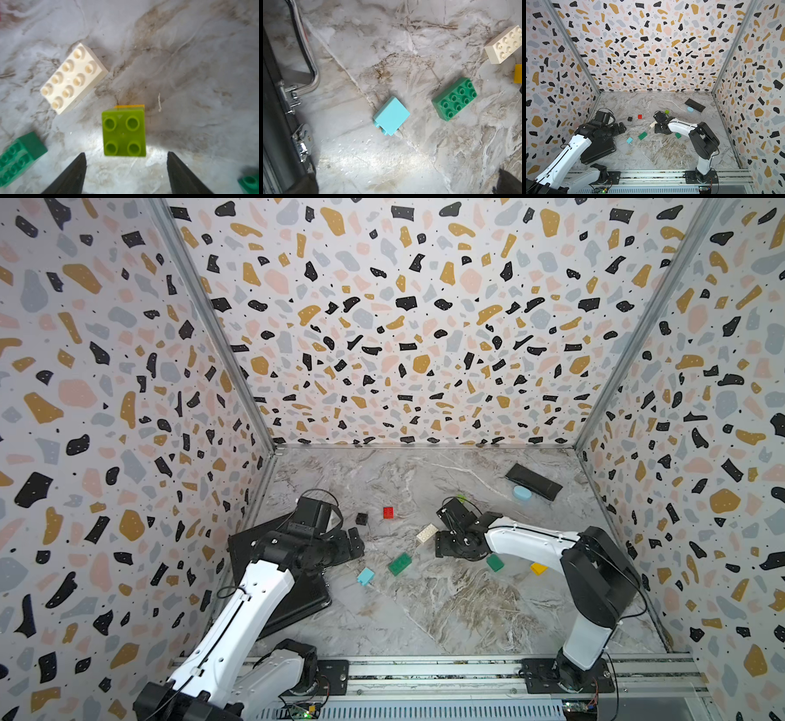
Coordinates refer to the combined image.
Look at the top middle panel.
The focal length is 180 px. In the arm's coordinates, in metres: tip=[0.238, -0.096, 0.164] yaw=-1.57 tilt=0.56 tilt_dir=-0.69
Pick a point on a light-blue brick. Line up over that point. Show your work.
Light-blue brick: pixel (392, 117)
Where the gripper would land: (363, 114)
Offset right in the image ≈ 0.035 m
Offset up in the image ≈ -0.003 m
Image right, in the arm's axes = (cos(yaw), sin(yaw)) = (cos(-1.57), sin(-1.57)) = (0.001, -1.000)
Image up, in the arm's axes = (-sin(yaw), cos(yaw)) = (1.000, 0.001)
Move = offset right * image right + offset up * image up = 0.035 * (0.001, -1.000) + (-0.003) * (1.000, 0.001) = (-0.003, -0.035) m
New position = tip + move = (0.238, -0.096) + (-0.003, -0.035) = (0.235, -0.131) m
Length of the move = sqrt((-0.003)^2 + (-0.035)^2) = 0.035 m
Lined up before moving (within 0.02 m)? 0.035 >= 0.02, so no
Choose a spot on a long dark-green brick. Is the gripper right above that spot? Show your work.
Long dark-green brick: pixel (454, 98)
Where the gripper would land: (363, 114)
Offset right in the image ≈ 0.127 m
Offset up in the image ≈ 0.015 m
Image right, in the arm's axes = (cos(yaw), sin(yaw)) = (cos(-1.57), sin(-1.57)) = (0.001, -1.000)
Image up, in the arm's axes = (-sin(yaw), cos(yaw)) = (1.000, 0.001)
Move = offset right * image right + offset up * image up = 0.127 * (0.001, -1.000) + 0.015 * (1.000, 0.001) = (0.015, -0.127) m
New position = tip + move = (0.238, -0.096) + (0.015, -0.127) = (0.253, -0.223) m
Length of the move = sqrt(0.015^2 + (-0.127)^2) = 0.128 m
Lined up (within 0.02 m)? 0.128 >= 0.02, so no
